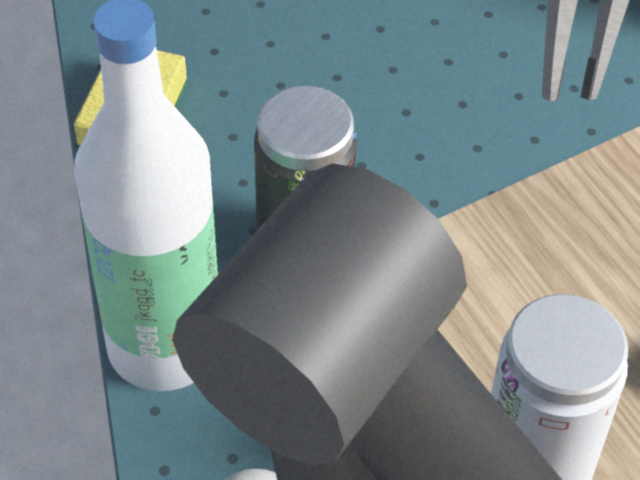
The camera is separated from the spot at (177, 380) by 975 mm.
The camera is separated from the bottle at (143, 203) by 828 mm.
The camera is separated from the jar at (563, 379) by 815 mm.
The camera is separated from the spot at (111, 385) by 984 mm.
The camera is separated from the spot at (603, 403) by 828 mm.
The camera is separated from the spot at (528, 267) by 1043 mm.
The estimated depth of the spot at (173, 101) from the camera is 1112 mm.
